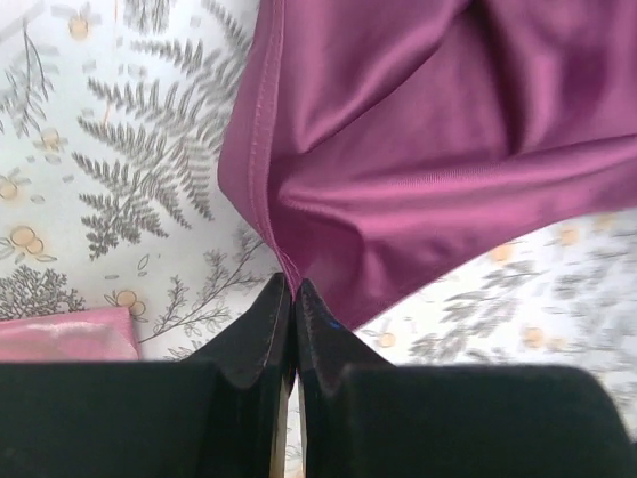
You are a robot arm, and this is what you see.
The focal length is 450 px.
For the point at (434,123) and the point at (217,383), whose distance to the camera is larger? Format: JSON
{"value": "point at (434,123)"}

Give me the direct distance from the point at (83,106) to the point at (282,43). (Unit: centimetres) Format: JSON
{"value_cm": 10.5}

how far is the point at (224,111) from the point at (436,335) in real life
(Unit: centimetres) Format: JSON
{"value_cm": 18.2}

